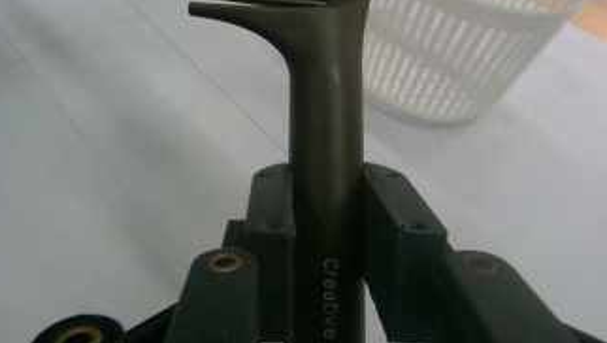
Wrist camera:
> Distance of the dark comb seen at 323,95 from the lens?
88 millimeters
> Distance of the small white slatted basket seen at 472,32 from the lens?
220 millimeters
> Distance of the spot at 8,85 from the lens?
264 millimeters
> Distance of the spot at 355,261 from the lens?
88 millimeters
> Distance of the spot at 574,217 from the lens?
257 millimeters
